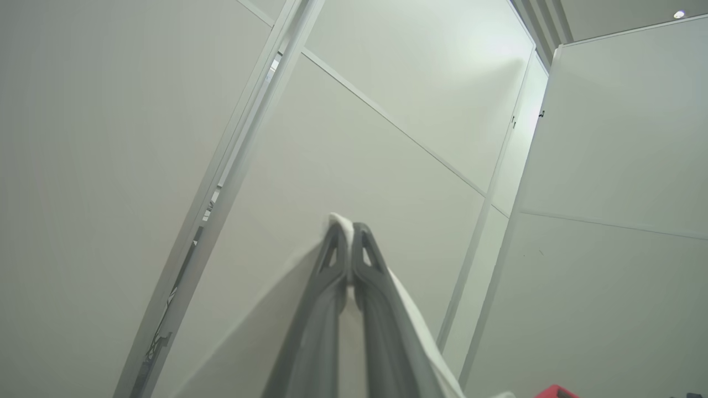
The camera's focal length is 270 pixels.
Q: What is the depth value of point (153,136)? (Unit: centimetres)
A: Close to 52.2 centimetres.
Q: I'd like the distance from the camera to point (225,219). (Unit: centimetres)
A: That's 57.5 centimetres.
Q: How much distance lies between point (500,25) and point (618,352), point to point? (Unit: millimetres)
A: Estimated: 1051 millimetres.
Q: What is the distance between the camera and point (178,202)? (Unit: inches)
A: The depth is 21.9 inches.
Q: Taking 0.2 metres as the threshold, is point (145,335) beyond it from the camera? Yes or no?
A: yes
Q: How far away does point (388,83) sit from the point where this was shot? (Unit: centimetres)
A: Close to 72.3 centimetres.
